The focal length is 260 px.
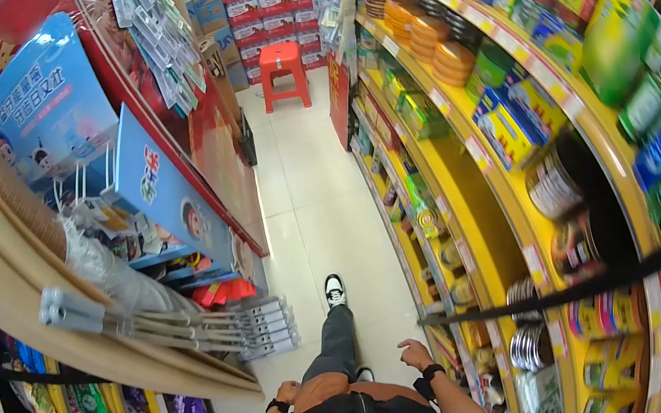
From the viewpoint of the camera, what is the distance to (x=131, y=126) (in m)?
0.410

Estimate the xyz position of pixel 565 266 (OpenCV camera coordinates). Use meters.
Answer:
(0.477, 0.113, 0.358)

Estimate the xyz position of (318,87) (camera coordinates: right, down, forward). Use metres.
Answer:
(-0.090, -0.940, 1.929)

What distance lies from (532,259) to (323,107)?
5.729 feet

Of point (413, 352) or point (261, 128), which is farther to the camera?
point (261, 128)

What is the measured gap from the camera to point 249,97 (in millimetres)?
1893

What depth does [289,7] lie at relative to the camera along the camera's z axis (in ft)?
4.973

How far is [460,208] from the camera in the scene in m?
0.716

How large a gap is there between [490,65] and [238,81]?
6.323 feet

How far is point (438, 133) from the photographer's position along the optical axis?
85.5 centimetres

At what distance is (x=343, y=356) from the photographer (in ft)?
2.260

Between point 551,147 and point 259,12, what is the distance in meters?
1.900

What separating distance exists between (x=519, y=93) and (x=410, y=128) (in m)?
0.457

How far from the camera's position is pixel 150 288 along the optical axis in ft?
2.020

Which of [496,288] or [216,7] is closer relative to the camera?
[496,288]

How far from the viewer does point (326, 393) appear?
47.2 cm

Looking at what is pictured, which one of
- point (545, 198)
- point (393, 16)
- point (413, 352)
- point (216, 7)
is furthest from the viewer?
point (216, 7)

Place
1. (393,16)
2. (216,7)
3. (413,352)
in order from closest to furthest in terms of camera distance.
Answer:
1. (413,352)
2. (393,16)
3. (216,7)

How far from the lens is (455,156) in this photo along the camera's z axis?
2.750ft

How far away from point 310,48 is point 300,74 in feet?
1.275

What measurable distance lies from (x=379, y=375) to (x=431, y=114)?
61.29 inches

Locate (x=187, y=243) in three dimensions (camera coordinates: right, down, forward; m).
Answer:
(-0.391, 0.098, 0.640)

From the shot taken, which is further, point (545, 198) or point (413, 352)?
point (413, 352)
